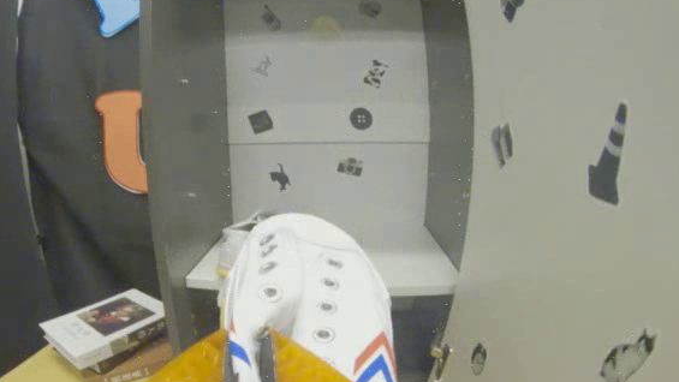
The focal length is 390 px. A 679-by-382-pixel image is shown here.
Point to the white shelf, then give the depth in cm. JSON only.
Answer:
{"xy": [416, 267], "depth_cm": 51.2}

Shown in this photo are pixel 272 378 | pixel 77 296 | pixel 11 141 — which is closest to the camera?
pixel 272 378

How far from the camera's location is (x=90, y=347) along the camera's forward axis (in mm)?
533

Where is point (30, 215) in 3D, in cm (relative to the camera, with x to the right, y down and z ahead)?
(-88.5, 8.6, 88.7)

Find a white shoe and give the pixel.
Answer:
(314,288)

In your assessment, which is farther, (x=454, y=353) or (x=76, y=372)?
(x=76, y=372)

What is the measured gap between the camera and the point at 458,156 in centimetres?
51.4

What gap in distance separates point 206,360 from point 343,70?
2.035 feet

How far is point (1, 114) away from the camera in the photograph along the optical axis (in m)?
0.773

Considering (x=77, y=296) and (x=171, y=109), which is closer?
(x=171, y=109)

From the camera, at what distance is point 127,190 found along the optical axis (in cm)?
91.9

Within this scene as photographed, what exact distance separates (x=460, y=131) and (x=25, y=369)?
94.1cm

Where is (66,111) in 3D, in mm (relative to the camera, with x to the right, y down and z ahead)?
(-728, -259, 865)

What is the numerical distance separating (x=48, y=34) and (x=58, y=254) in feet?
2.517

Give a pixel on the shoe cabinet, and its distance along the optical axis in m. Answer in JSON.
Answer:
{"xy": [303, 90], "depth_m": 0.659}

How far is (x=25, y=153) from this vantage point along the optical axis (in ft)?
2.858

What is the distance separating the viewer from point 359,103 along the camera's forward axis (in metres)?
0.661

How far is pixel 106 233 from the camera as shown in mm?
925

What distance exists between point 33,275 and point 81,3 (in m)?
0.961

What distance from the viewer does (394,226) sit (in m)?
0.700
